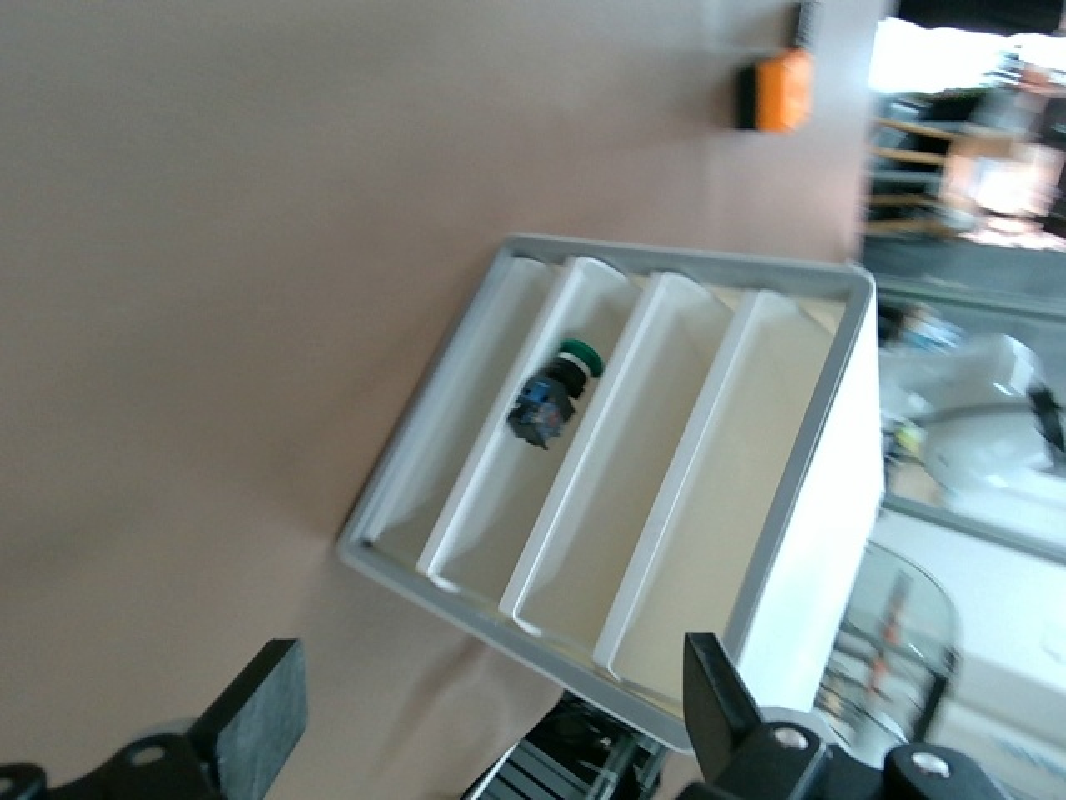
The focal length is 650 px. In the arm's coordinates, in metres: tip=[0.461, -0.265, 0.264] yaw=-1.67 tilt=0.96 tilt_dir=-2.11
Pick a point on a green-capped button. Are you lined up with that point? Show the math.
Green-capped button: at (562, 392)
Where the gripper would land if it went straight down: (75, 392)
Offset right in the picture ~ 0.250 m
Offset up in the picture ~ -0.060 m
Picture right, in the arm's axes = (cos(yaw), sin(yaw)) = (cos(-1.67), sin(-1.67)) = (-0.099, -0.995)
Picture up, in the arm's axes = (-sin(yaw), cos(yaw)) = (0.995, -0.099)
Move = offset right * picture right + offset up * picture up = 0.250 * (-0.099, -0.995) + (-0.060) * (0.995, -0.099) = (-0.084, -0.243) m
Target = tip + move = (0.461, -0.265) + (-0.084, -0.243) = (0.377, -0.508) m
Distance to move = sqrt((-0.084)**2 + (-0.243)**2) = 0.257 m
Lined up (within 0.02 m)? 0.257 >= 0.02, so no
